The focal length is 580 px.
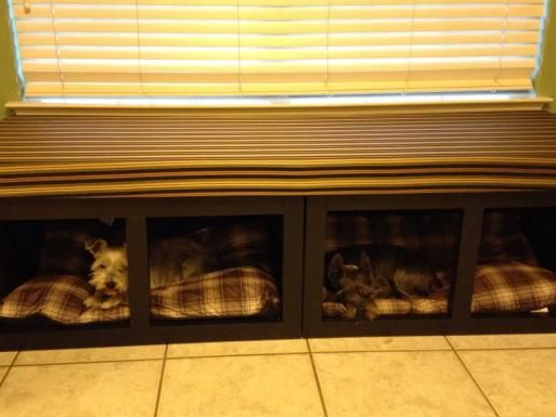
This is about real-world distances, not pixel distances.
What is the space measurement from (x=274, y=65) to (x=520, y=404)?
143cm

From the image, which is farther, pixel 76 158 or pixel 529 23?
pixel 529 23

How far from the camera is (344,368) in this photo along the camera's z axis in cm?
172

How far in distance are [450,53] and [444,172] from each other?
789 mm

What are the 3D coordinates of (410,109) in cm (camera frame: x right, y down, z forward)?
(52, -39, 231)

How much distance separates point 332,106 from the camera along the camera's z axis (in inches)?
89.0

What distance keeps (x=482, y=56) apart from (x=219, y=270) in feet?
4.35

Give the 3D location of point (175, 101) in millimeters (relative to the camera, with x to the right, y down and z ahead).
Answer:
(-403, -419, 2270)

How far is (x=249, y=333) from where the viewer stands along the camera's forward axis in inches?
72.7

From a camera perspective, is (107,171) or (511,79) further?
(511,79)

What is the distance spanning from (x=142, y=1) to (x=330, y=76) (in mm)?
753

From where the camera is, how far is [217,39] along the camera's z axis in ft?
7.18

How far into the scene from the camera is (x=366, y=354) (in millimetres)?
1788

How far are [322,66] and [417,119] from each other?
0.42m

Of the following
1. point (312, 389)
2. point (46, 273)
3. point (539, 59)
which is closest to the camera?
point (312, 389)

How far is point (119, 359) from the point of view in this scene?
1.75 metres

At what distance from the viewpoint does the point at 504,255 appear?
7.16 ft

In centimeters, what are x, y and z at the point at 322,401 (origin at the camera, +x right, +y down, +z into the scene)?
(12, 52, 157)

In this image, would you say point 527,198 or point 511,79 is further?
point 511,79

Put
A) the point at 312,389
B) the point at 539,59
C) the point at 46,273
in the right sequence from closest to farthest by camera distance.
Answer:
1. the point at 312,389
2. the point at 46,273
3. the point at 539,59

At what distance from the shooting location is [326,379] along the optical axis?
1.66 m

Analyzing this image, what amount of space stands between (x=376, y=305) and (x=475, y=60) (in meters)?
1.10

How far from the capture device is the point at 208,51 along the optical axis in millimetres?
2206
